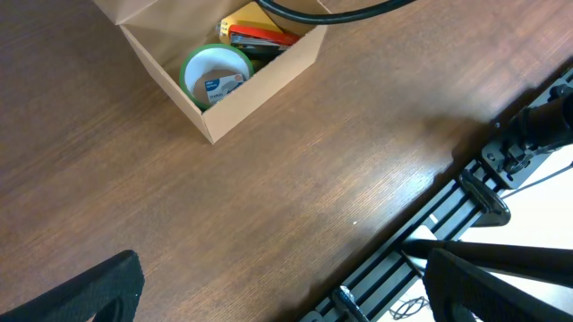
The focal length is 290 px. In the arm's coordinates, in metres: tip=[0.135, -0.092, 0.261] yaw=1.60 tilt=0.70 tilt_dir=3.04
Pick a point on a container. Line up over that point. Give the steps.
Container: pixel (269, 75)
Where the gripper would land: (261, 240)
Gap right in the image ≈ 0.002 m
Gap up in the image ≈ 0.182 m
Image right, in the arm's axes = (cos(yaw), sin(yaw)) = (cos(1.60), sin(1.60)) = (-0.029, 1.000)
Image up, in the arm's axes = (-sin(yaw), cos(yaw)) = (-1.000, -0.029)
Move = gap right × image right + gap up × image up = 0.002 × (-0.029, 1.000) + 0.182 × (-1.000, -0.029) = (-0.182, -0.003) m
New position = tip + move = (0.135, -0.092) + (-0.182, -0.003) = (-0.047, -0.095) m
Length of the move = √((-0.182)² + (-0.003)²) = 0.182 m
Lined up before the move (within 0.02 m)? 0.182 ≥ 0.02, so no
